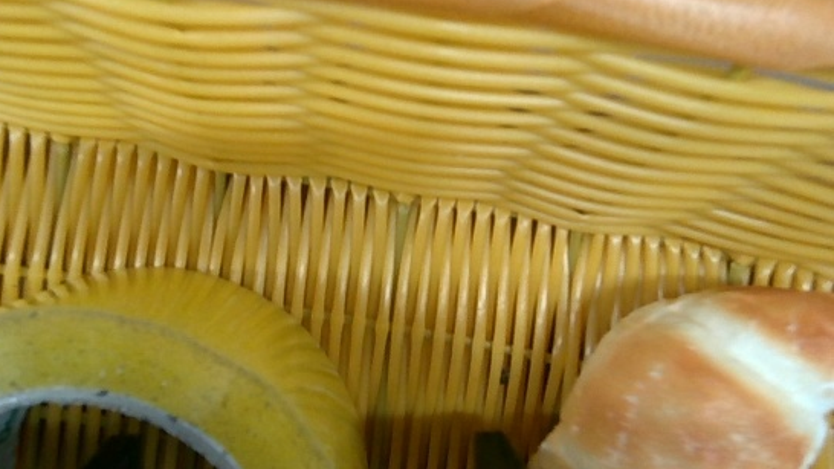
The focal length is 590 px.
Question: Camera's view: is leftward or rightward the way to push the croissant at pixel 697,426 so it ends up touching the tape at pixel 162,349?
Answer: leftward

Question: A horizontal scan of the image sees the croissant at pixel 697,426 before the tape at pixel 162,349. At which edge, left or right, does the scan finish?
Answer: left

